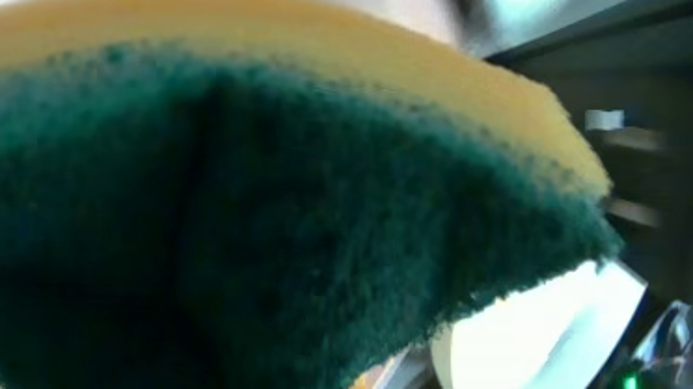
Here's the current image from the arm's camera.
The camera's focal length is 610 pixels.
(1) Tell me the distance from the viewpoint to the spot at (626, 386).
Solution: 18.2 in
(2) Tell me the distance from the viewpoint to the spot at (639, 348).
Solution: 17.9 in
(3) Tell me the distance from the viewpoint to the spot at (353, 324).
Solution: 2.7 in
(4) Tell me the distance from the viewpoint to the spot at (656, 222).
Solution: 5.3 in
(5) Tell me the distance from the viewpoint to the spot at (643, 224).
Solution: 5.5 in
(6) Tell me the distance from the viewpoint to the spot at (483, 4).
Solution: 8.1 in
